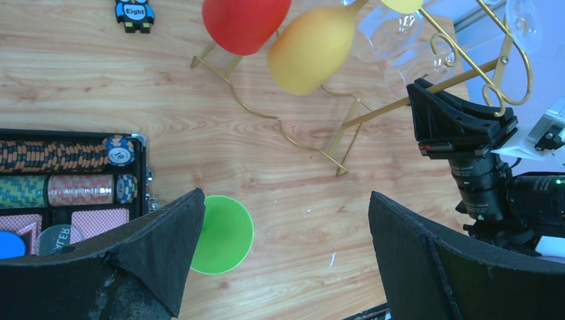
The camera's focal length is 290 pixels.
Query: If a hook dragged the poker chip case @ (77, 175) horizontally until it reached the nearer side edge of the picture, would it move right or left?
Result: Left.
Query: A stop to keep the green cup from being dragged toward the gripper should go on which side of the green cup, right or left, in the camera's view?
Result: Right.
